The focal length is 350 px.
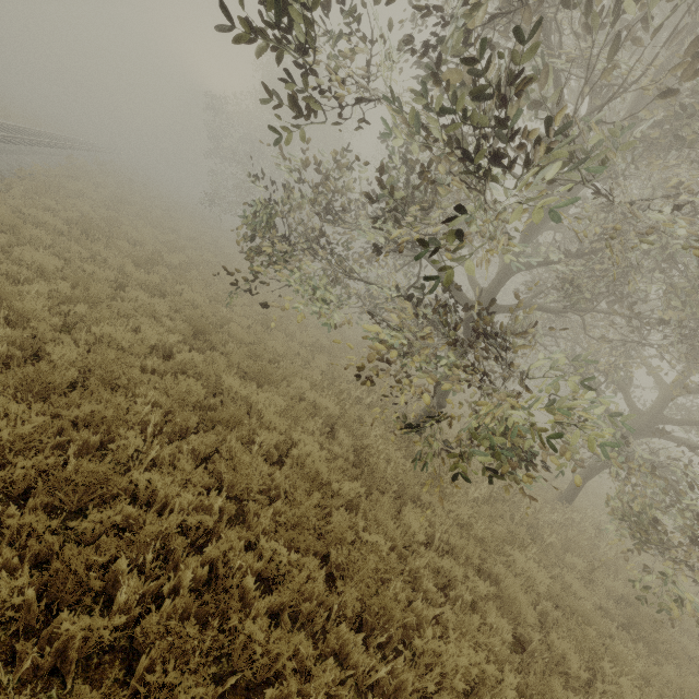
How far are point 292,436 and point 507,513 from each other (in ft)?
19.1

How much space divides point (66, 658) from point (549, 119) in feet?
19.5

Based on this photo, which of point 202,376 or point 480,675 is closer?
point 480,675

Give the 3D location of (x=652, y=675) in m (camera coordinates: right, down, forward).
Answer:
(4.99, 5.36, 5.75)

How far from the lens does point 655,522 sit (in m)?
6.71

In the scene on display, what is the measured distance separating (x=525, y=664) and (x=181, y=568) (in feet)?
16.3

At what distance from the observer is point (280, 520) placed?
15.5 feet

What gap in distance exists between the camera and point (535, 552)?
7422mm

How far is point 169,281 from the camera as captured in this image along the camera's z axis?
1076 centimetres

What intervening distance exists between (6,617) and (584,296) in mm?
10722

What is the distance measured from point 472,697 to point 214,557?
3.43 meters

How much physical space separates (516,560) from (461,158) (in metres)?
7.01

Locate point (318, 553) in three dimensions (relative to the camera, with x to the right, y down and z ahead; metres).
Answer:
(-0.43, 2.80, 4.80)

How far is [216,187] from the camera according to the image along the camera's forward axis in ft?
102

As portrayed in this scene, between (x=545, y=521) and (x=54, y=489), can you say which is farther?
(x=545, y=521)

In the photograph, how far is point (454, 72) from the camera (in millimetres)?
3891

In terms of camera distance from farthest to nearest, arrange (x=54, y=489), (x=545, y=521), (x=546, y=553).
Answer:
(x=545, y=521), (x=546, y=553), (x=54, y=489)

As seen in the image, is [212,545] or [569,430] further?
[569,430]

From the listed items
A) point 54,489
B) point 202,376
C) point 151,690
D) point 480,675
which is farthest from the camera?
point 202,376

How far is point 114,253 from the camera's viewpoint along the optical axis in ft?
36.1

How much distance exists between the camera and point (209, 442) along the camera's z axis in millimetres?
5387
